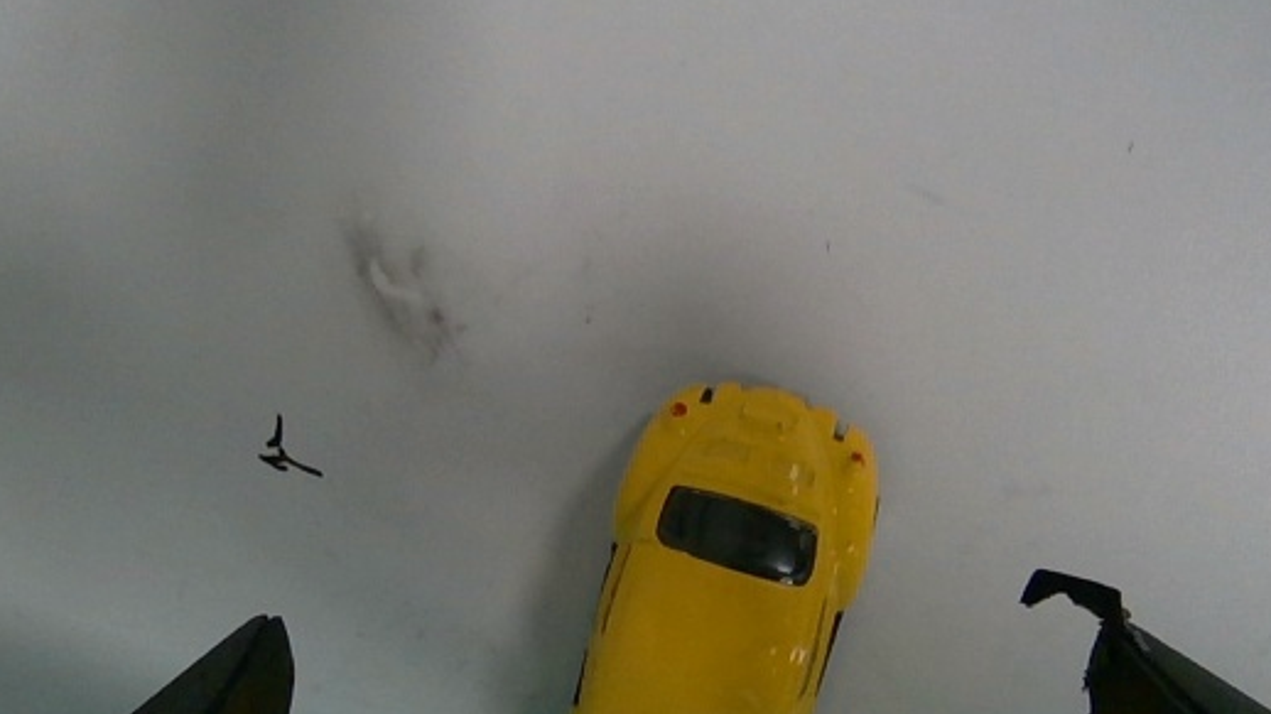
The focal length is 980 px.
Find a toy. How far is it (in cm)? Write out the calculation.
Position in the image: (747, 494)
Opposite edges: (598, 610), (821, 680)
Size in the image = √((821 − 598)² + (680 − 610)²) = 234 px
Physical size ≈ 4.0 cm
Depth = focal length × physical size / size in the image = 980 × 4.0 / 234 = 16.8 cm
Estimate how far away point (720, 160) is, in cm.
18.9
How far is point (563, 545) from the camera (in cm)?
20.7
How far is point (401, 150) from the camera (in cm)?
20.1
